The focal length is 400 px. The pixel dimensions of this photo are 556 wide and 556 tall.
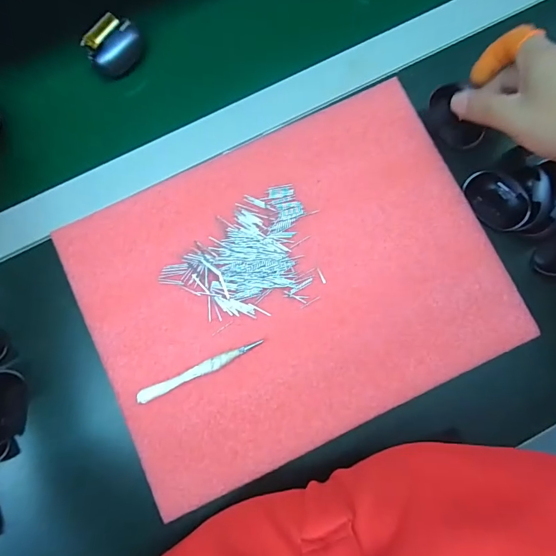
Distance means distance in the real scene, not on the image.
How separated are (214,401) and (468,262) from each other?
248 millimetres

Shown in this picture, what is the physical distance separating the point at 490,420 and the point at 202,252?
0.926 ft

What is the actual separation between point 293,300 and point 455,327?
141 mm

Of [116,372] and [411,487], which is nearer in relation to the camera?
[411,487]

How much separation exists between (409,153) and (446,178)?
0.04 m

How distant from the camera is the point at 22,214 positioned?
14.37 inches

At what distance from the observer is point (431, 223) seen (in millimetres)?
353

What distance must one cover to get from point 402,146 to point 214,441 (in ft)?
1.00

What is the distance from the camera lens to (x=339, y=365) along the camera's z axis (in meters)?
0.33

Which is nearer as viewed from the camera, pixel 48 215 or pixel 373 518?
pixel 373 518

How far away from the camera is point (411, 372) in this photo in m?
0.33

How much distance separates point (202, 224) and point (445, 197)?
21.8cm

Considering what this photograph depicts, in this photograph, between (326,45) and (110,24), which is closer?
(110,24)

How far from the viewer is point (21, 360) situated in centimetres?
34.3

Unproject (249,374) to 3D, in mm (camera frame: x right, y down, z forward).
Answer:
(-24, 81, 333)

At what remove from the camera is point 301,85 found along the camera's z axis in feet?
1.28

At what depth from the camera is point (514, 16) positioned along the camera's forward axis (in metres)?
0.39

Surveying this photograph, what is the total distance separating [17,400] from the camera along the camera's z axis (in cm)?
33.8

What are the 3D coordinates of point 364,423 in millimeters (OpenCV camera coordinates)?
(71, 120, 328)

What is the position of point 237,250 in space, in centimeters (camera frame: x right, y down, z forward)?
(-3.5, -2.4, 34.7)

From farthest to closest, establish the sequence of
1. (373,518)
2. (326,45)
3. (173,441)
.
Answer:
(326,45) → (173,441) → (373,518)

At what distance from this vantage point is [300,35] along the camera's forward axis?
44.8 cm

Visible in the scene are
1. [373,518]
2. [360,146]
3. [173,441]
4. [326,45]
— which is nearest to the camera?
[373,518]
